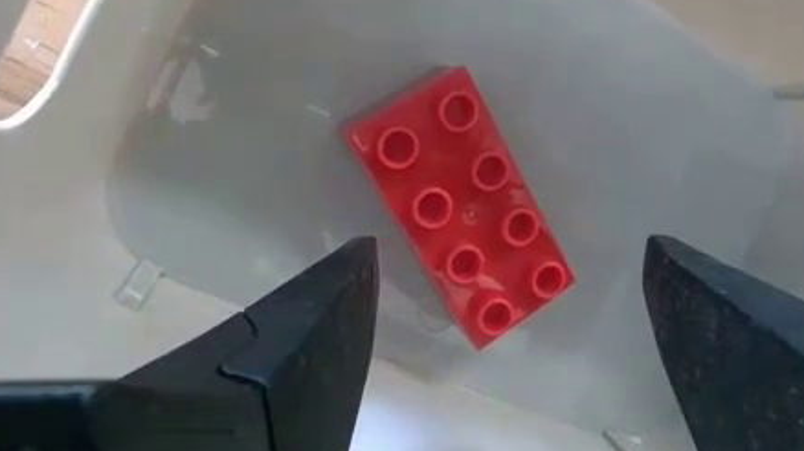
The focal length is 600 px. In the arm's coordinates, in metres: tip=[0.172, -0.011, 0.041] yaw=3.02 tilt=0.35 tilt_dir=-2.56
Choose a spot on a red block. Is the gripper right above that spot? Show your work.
Red block: pixel (426, 142)
Spot straight below the gripper: (461, 214)
Gap right in the image ~ -0.008 m
Gap up in the image ~ 0.018 m
Image right, in the arm's axes = (cos(yaw), sin(yaw)) = (cos(3.02), sin(3.02)) = (-0.993, 0.121)
Image up, in the arm's axes = (-sin(yaw), cos(yaw)) = (-0.121, -0.993)
Move = gap right * image right + gap up * image up = -0.008 * (-0.993, 0.121) + 0.018 * (-0.121, -0.993) = (0.006, -0.019) m
Goal = tip + move = (0.172, -0.011) + (0.006, -0.019) = (0.178, -0.030) m
Length of the move = sqrt(0.006**2 + (-0.019)**2) = 0.01992 m
Lined up (within 0.02 m)? 0.01992 < 0.02, so yes
